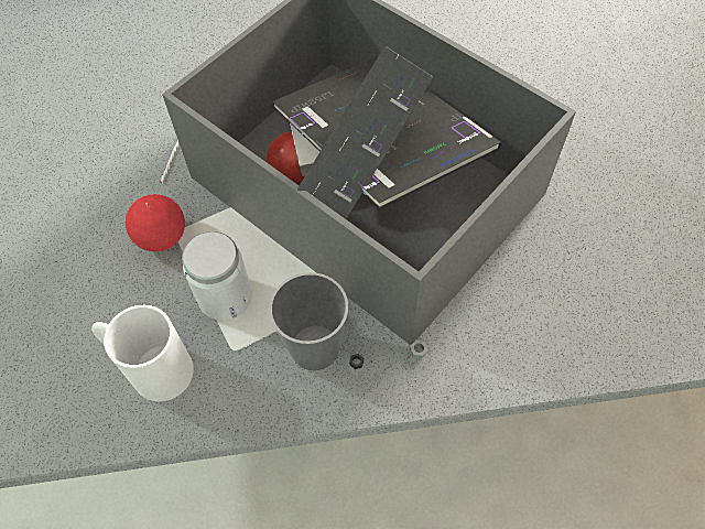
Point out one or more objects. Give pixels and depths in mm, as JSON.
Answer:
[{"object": "mug", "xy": [142, 345], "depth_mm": 875}, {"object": "box", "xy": [366, 131], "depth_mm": 806}, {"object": "jar", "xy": [217, 276], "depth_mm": 821}, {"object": "cup", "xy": [310, 319], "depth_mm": 893}]

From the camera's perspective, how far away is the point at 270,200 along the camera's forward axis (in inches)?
34.57

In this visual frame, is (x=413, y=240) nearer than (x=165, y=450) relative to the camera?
No

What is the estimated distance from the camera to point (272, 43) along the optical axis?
0.982 metres

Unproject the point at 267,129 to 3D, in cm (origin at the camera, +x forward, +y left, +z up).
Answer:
(106.6, 12.6, 20.0)

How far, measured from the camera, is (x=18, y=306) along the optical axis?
931 mm

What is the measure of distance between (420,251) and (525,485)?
97.2cm

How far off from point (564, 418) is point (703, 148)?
3.022 feet

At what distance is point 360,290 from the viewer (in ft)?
2.891

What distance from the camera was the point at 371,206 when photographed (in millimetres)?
995

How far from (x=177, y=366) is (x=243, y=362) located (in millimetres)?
92

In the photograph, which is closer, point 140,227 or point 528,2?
point 140,227

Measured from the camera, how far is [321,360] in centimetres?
84.6

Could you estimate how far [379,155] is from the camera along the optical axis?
0.808m

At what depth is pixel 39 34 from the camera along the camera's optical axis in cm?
117.7

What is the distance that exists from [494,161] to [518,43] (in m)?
0.252

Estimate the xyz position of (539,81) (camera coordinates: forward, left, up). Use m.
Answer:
(1.109, -0.287, 0.282)
